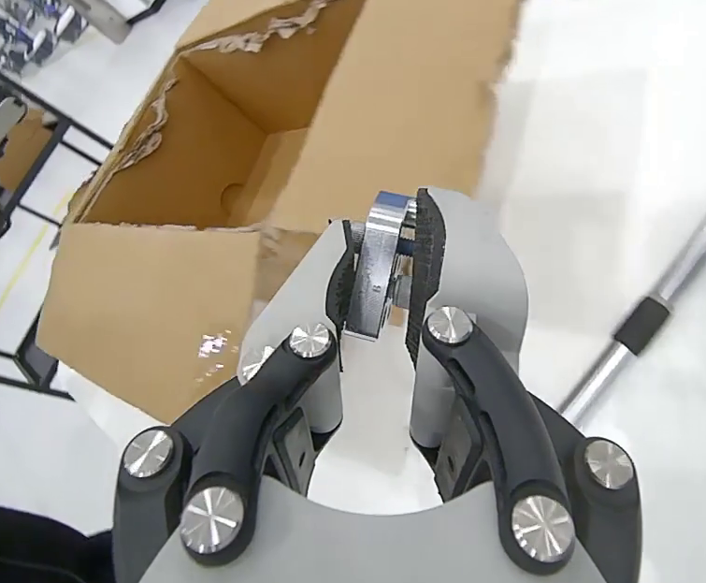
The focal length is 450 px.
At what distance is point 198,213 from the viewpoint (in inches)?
21.36

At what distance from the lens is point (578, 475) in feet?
0.246

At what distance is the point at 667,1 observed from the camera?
31.6 centimetres

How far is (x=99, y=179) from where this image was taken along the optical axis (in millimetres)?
464

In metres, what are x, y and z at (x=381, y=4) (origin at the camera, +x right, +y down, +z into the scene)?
(0.015, -0.196, 0.280)

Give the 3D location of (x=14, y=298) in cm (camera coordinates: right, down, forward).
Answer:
(-190.4, 3.4, 266.1)

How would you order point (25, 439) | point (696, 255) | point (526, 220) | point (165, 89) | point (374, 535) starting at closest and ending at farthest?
1. point (374, 535)
2. point (696, 255)
3. point (526, 220)
4. point (165, 89)
5. point (25, 439)

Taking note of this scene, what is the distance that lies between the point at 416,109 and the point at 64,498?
6.775 ft

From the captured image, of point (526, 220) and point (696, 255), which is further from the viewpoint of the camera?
point (526, 220)

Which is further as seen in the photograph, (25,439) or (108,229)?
(25,439)

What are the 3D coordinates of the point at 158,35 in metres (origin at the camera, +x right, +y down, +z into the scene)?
(-1.642, -2.083, 3.502)

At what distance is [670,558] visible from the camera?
0.225 m

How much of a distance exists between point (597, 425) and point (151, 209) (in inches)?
18.28

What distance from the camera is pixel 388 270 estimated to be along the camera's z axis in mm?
122

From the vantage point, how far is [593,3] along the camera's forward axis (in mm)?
362

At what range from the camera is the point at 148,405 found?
1.004 feet

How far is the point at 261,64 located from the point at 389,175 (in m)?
0.325

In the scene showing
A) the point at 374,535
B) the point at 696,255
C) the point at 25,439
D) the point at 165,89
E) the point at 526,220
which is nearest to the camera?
the point at 374,535

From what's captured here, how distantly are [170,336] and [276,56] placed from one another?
0.303 m

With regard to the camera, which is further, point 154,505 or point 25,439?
point 25,439

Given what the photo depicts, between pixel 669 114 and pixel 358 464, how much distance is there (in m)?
0.349

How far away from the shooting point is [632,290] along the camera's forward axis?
0.273 metres

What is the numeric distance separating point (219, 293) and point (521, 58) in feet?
1.144
